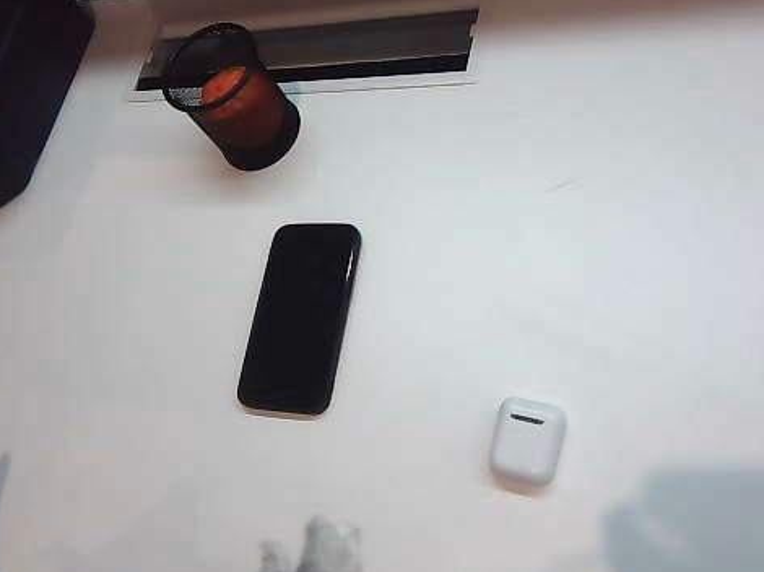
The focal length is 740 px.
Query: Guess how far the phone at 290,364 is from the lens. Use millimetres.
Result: Estimated at 586 millimetres.
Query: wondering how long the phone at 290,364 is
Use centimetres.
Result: Maybe 16.2 centimetres.
